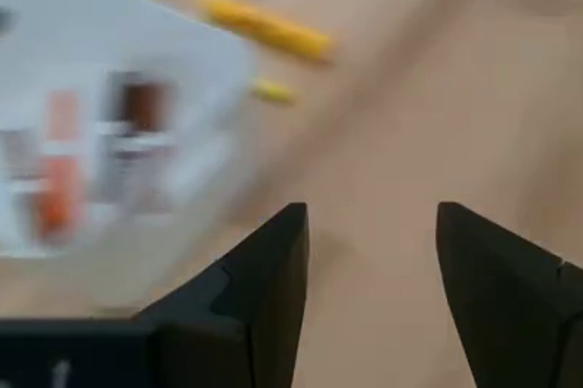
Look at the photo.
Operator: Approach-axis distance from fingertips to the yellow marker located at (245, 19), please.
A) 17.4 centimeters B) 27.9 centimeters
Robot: B
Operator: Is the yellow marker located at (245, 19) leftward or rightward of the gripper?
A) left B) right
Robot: A
